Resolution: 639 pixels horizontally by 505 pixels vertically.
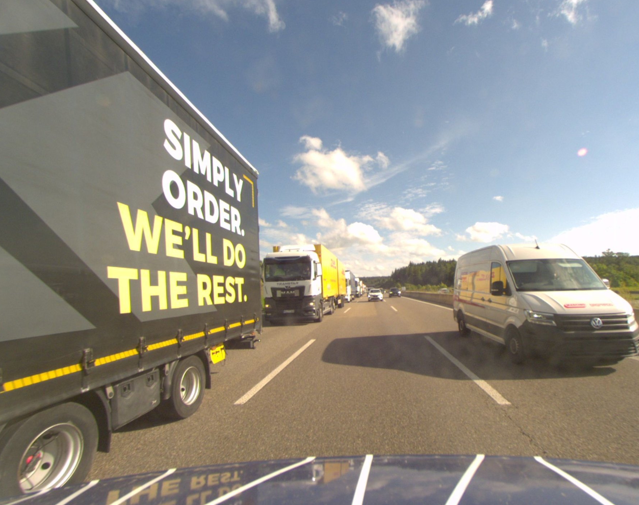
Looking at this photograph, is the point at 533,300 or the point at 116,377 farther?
the point at 533,300

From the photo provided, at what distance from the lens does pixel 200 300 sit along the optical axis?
470cm

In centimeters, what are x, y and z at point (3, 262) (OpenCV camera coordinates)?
(-187, 8, 231)

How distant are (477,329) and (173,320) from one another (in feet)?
22.7

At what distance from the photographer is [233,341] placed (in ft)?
17.5

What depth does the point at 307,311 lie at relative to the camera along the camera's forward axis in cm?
1511

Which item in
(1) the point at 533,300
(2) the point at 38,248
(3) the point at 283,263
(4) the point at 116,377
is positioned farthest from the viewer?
(3) the point at 283,263

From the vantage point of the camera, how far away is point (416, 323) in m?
14.5

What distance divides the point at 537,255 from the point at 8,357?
9605 mm

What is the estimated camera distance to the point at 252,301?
644 cm

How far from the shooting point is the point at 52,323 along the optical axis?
2520mm

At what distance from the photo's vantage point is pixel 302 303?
15300 mm

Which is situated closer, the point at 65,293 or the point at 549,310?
the point at 65,293

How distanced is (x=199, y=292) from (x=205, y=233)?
35.3 inches

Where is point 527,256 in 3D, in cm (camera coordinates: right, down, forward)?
(540, 8, 782)

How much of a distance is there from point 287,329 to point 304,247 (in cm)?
459

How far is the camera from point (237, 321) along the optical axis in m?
5.49

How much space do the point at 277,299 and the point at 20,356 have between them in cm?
1314

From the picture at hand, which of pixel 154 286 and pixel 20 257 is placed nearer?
pixel 20 257

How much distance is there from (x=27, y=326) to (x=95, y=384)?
776 millimetres

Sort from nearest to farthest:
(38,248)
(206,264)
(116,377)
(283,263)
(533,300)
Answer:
(38,248), (116,377), (206,264), (533,300), (283,263)

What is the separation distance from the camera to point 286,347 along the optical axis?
10039 mm

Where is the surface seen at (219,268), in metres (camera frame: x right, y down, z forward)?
(-1.42, 0.26, 5.11)
